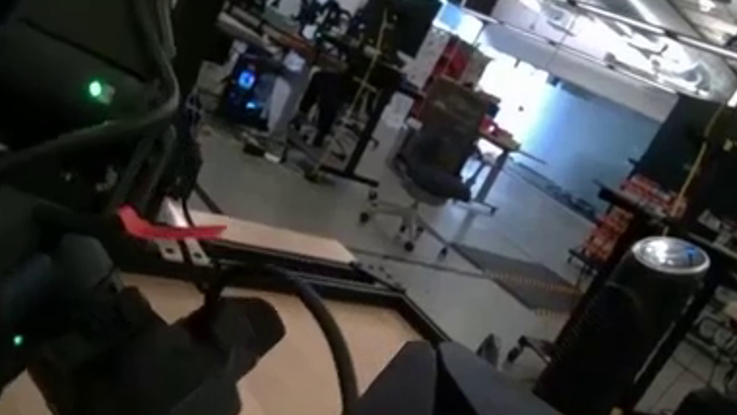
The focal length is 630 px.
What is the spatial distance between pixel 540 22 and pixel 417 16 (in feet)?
4.952

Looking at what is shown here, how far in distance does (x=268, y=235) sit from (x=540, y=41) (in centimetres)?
496.0

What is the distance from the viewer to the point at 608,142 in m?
4.966

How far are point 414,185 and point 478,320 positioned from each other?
1.056m

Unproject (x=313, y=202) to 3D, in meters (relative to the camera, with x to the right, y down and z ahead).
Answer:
(-0.355, -0.025, 4.076)

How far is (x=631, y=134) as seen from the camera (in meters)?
4.904

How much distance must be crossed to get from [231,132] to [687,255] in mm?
3992

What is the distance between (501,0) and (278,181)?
259.6 cm

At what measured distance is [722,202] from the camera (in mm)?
2463

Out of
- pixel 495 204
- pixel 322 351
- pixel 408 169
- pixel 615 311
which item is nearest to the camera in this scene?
pixel 322 351

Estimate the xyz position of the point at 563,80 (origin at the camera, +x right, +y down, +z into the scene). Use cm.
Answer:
(160.1, -103.4, 523.1)

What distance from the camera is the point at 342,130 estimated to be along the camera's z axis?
4706mm

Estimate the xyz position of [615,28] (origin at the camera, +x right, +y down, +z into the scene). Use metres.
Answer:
(2.030, -1.463, 5.246)

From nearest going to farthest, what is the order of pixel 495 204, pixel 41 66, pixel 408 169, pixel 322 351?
pixel 41 66 < pixel 322 351 < pixel 408 169 < pixel 495 204

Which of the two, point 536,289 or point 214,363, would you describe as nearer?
point 214,363

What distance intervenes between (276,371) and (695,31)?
5.618m

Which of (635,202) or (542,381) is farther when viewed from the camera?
(635,202)

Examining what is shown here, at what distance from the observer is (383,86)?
4503 millimetres

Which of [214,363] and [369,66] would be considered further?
[369,66]

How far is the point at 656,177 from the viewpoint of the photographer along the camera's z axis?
110.82 inches

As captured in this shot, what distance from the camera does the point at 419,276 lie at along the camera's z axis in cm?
371.8

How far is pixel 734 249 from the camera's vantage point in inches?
101.88

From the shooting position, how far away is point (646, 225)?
105.88 inches
